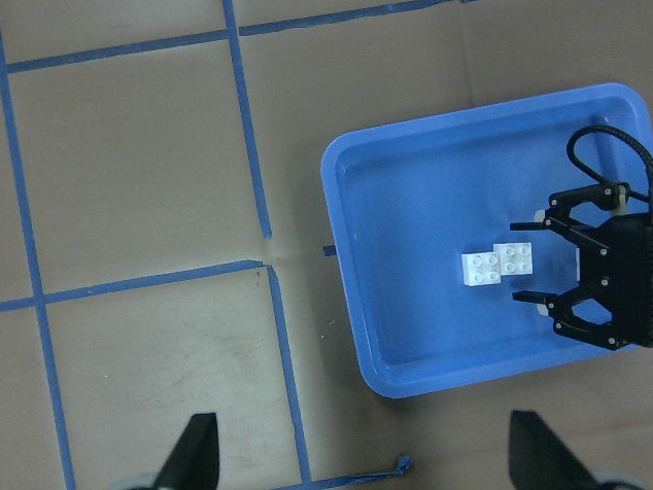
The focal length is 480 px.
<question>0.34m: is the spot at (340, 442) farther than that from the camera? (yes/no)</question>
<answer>yes</answer>
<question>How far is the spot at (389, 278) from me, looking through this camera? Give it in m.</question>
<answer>0.499</answer>
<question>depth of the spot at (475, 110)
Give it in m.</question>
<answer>0.469</answer>
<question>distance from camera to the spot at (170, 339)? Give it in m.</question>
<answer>0.494</answer>
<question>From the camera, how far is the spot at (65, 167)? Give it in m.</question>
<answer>0.492</answer>
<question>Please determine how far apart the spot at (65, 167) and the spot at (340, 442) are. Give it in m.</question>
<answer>0.403</answer>
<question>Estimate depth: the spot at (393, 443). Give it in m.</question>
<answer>0.499</answer>
